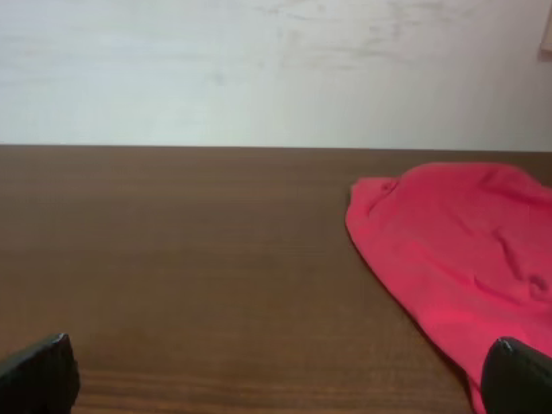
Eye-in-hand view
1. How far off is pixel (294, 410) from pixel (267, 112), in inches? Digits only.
16.9
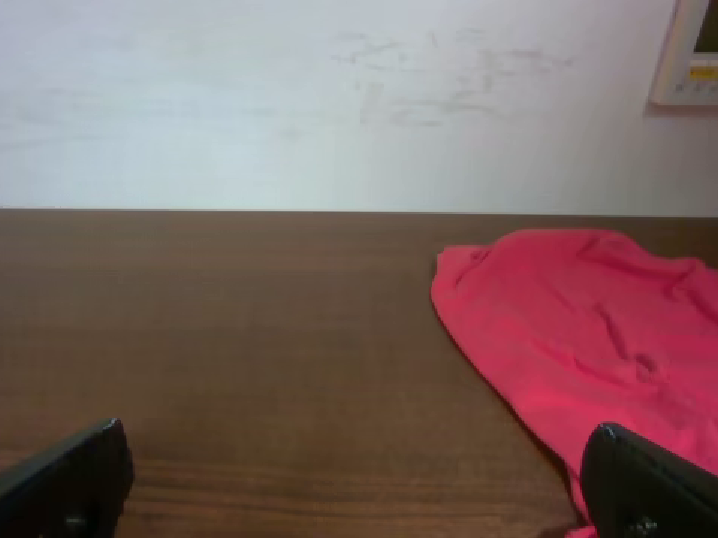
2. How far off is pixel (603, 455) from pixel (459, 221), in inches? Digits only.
21.4
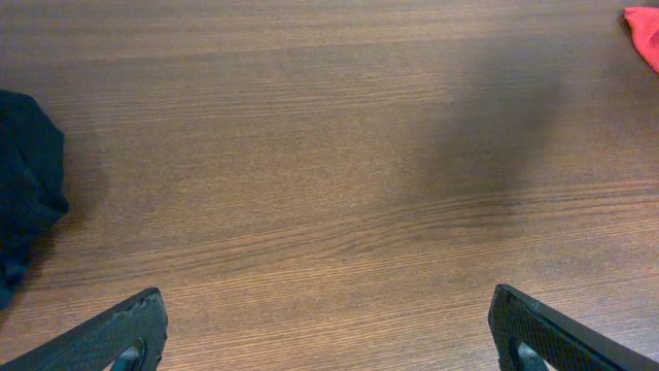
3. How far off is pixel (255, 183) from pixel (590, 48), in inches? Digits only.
20.3
